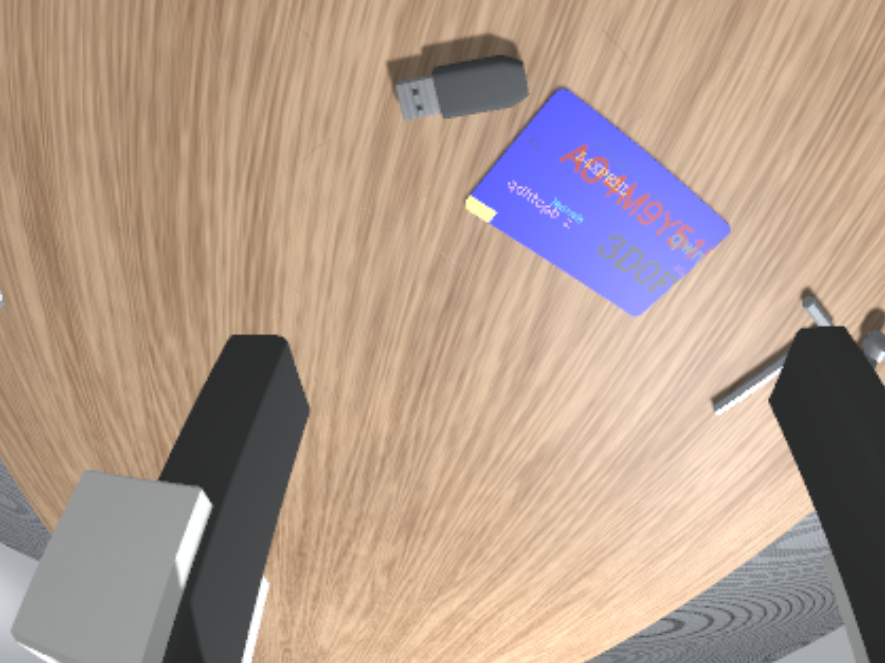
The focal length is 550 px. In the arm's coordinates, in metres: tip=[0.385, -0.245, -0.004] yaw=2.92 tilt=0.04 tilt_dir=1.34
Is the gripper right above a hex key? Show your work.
Hex key: at (773, 365)
Spot straight below the gripper: (527, 178)
Offset right in the image: about 0.119 m
Offset up in the image: about -0.090 m
Image right, in the arm's axes = (cos(yaw), sin(yaw)) = (cos(2.92), sin(2.92)) = (-0.976, 0.220)
Image up, in the arm's axes = (-sin(yaw), cos(yaw)) = (-0.220, -0.976)
Move = offset right * image right + offset up * image up = 0.119 * (-0.976, 0.220) + (-0.090) * (-0.220, -0.976) = (-0.096, 0.114) m
Goal = tip + move = (0.385, -0.245) + (-0.096, 0.114) = (0.289, -0.131) m
Length of the move = sqrt((-0.096)^2 + 0.114^2) = 0.149 m
Lined up (within 0.02 m)? 0.149 >= 0.02, so no
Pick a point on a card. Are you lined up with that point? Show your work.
Card: at (598, 206)
Spot straight below the gripper: (527, 178)
Offset right in the image: about 0.024 m
Offset up in the image: about -0.011 m
Image right, in the arm's axes = (cos(yaw), sin(yaw)) = (cos(2.92), sin(2.92)) = (-0.976, 0.220)
Image up, in the arm's axes = (-sin(yaw), cos(yaw)) = (-0.220, -0.976)
Move = offset right * image right + offset up * image up = 0.024 * (-0.976, 0.220) + (-0.011) * (-0.220, -0.976) = (-0.021, 0.016) m
Goal = tip + move = (0.385, -0.245) + (-0.021, 0.016) = (0.364, -0.229) m
Length of the move = sqrt((-0.021)^2 + 0.016^2) = 0.026 m
Lined up (within 0.02 m)? 0.026 >= 0.02, so no
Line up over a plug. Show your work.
Plug: at (464, 87)
Spot straight below the gripper: (527, 178)
Offset right in the image: about -0.020 m
Offset up in the image: about 0.034 m
Image right, in the arm's axes = (cos(yaw), sin(yaw)) = (cos(2.92), sin(2.92)) = (-0.976, 0.220)
Image up, in the arm's axes = (-sin(yaw), cos(yaw)) = (-0.220, -0.976)
Move = offset right * image right + offset up * image up = -0.020 * (-0.976, 0.220) + 0.034 * (-0.220, -0.976) = (0.012, -0.038) m
Goal = tip + move = (0.385, -0.245) + (0.012, -0.038) = (0.397, -0.283) m
Length of the move = sqrt(0.012^2 + (-0.038)^2) = 0.040 m
Lined up before the move (within 0.02 m)? 0.040 >= 0.02, so no
